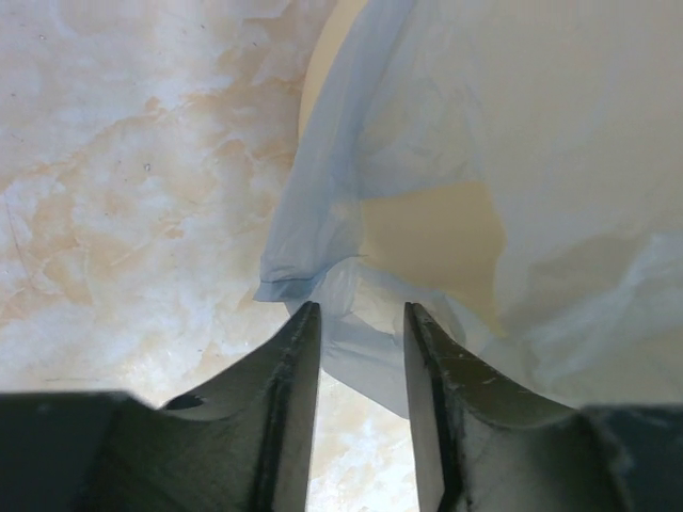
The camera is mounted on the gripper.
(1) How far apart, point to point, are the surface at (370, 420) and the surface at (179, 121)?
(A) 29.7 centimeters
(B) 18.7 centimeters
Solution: (B)
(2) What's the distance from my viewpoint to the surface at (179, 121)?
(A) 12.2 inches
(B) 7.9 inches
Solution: (B)
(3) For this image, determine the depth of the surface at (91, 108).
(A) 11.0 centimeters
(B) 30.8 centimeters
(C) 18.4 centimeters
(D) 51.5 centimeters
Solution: (C)
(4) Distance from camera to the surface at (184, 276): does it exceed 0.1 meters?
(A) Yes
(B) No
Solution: (A)
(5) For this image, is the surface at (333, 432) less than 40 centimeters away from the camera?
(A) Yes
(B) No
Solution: (A)
